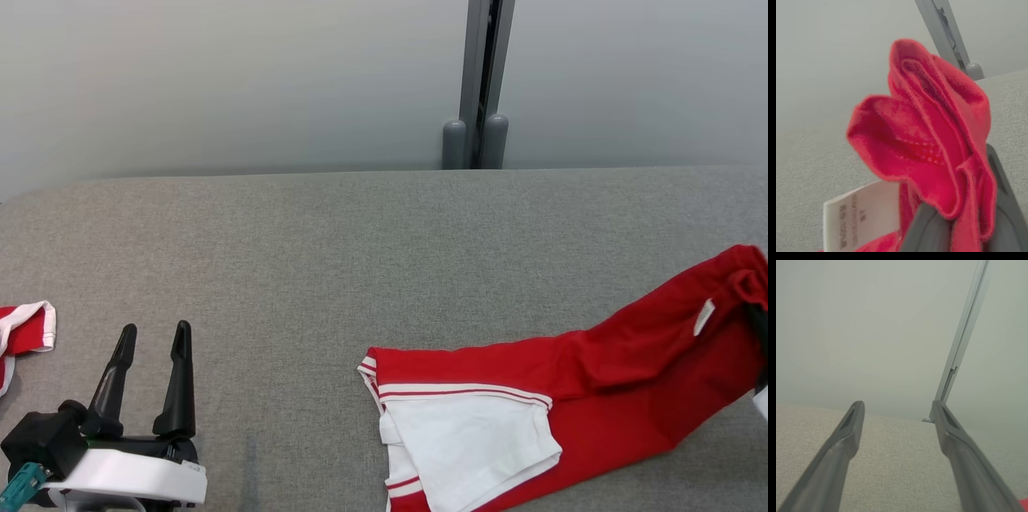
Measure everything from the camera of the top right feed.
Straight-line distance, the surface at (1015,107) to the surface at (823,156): 26.8 cm.
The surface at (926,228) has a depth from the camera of 7.0 cm.
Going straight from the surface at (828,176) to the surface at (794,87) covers 54.0 cm.
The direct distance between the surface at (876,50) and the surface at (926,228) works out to 67.0 cm.
